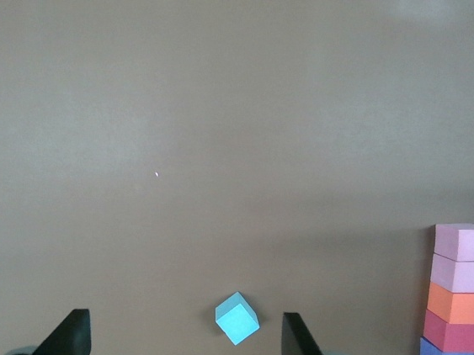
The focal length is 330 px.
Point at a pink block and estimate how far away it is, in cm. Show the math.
Location: (454, 241)
Endpoints: (454, 224), (454, 260)
Apparent size = 260 - 224 = 36 px
Real size ≈ 7.0 cm
Depth = focal length × real size / apparent size = 330 × 7.0 / 36 = 64.2 cm
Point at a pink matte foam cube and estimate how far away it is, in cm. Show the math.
Location: (454, 275)
Endpoints: (450, 290), (456, 261)
Apparent size = √((456 - 450)² + (290 - 261)²) = 30 px
Real size ≈ 5.6 cm
Depth = focal length × real size / apparent size = 330 × 5.6 / 30 = 61.6 cm
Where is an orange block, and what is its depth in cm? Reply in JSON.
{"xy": [454, 307], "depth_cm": 60.0}
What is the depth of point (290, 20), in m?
0.597
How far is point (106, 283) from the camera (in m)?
0.658
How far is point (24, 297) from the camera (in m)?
0.662
